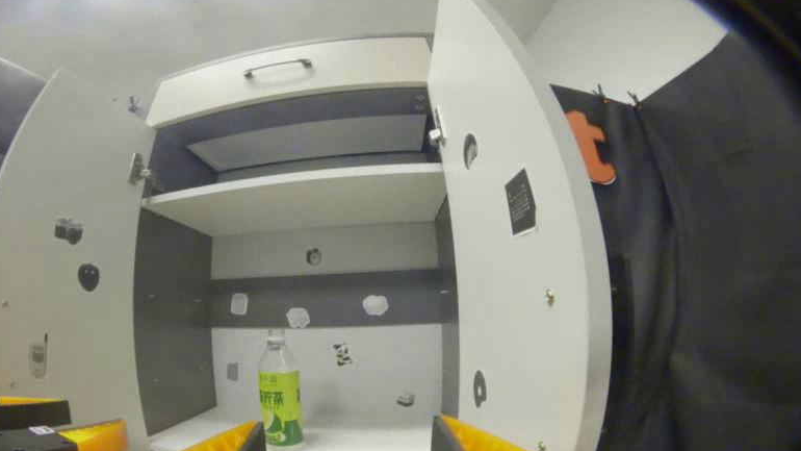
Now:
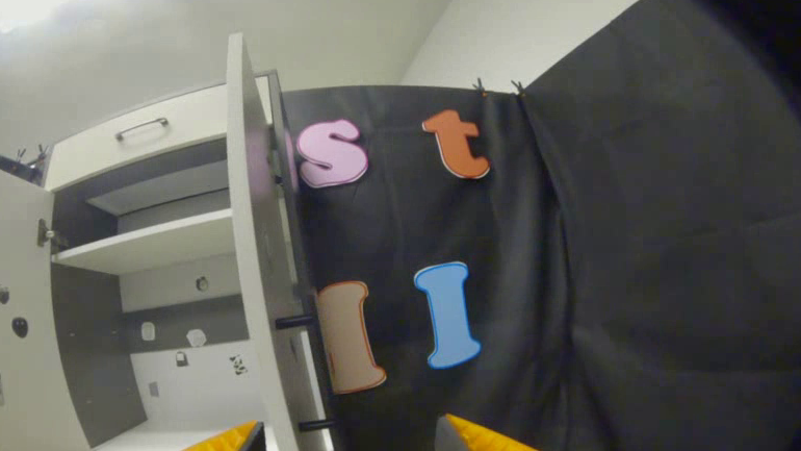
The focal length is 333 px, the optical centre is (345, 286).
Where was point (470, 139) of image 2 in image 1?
[598, 143]
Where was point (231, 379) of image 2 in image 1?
[330, 370]
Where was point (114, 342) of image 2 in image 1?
[195, 312]
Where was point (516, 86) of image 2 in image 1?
[632, 98]
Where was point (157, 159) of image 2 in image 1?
[293, 103]
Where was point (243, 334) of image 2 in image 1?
[356, 320]
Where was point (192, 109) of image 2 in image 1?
[342, 55]
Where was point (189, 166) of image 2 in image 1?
[327, 117]
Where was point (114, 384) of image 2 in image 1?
[185, 362]
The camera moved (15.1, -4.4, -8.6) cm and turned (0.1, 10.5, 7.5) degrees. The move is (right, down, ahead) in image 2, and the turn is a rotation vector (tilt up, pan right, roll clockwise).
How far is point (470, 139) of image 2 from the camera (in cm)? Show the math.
In image 1: (598, 143)
Lens distortion: too large to triangulate
Estimated depth: about 90.3 cm
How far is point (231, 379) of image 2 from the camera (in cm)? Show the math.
In image 1: (330, 370)
Lens distortion: too large to triangulate
Estimated depth: about 75.1 cm
